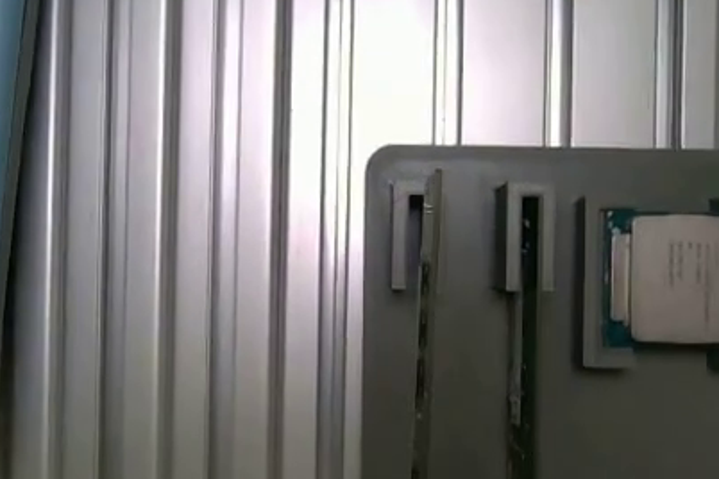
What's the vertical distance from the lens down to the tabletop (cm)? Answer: About 25.3 cm
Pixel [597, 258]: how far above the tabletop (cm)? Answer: About 1.9 cm
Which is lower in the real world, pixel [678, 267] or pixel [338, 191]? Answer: Pixel [338, 191]
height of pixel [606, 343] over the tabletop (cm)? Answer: About 1.9 cm
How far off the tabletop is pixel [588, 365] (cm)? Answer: About 1.9 cm
